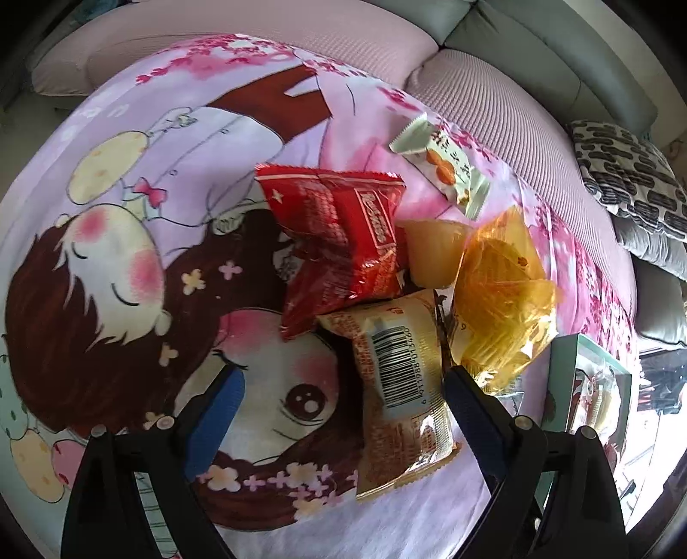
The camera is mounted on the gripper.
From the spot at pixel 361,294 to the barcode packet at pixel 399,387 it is 3.9 cm.
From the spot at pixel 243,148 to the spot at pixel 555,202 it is 38.0 cm.
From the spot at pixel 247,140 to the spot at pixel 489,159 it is 23.6 cm.
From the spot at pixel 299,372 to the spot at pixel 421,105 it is 26.9 cm.
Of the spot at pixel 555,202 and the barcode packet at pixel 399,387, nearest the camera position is the barcode packet at pixel 399,387.
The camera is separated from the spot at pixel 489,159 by 22.0 cm.
